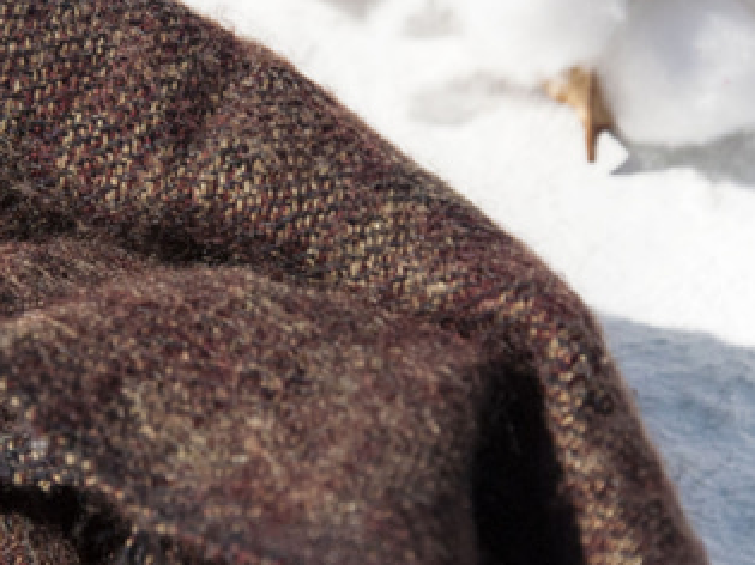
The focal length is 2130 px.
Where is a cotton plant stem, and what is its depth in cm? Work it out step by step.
Position in the image: (583, 104)
Edge pixels: (569, 70), (595, 161)
Span in the image = √((595 − 569)² + (161 − 70)²) = 95 px
True span ≈ 1.6 cm
Depth = focal length × true span / span in the image = 2130 × 1.6 / 95 = 35.9 cm
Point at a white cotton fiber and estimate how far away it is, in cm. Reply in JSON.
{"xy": [708, 63], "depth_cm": 35.7}
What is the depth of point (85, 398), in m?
0.27
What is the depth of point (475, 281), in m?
0.28
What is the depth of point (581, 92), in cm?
36.5
